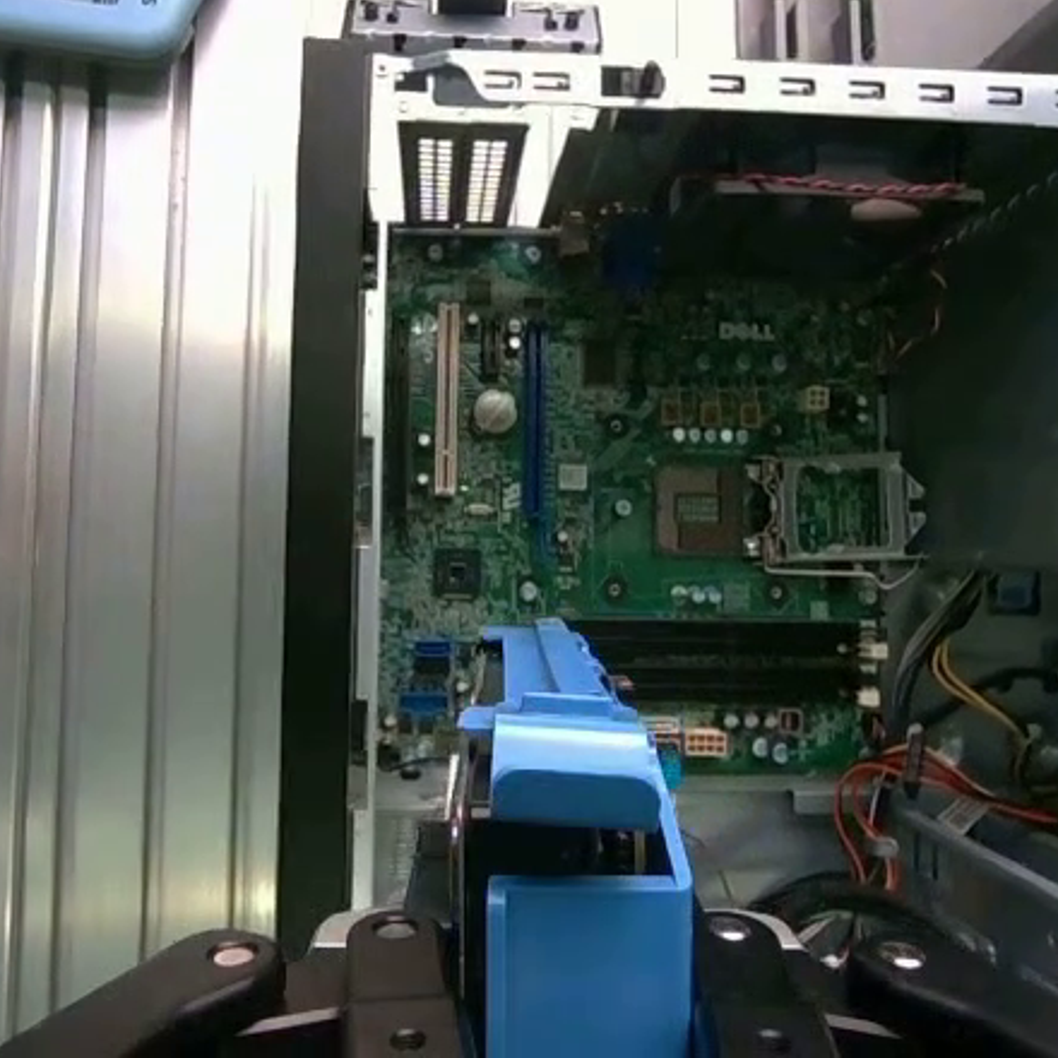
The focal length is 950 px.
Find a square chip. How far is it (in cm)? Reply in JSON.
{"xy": [700, 498], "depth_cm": 43.6}
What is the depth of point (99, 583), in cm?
43.9
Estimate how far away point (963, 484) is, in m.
0.385
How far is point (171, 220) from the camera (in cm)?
45.3
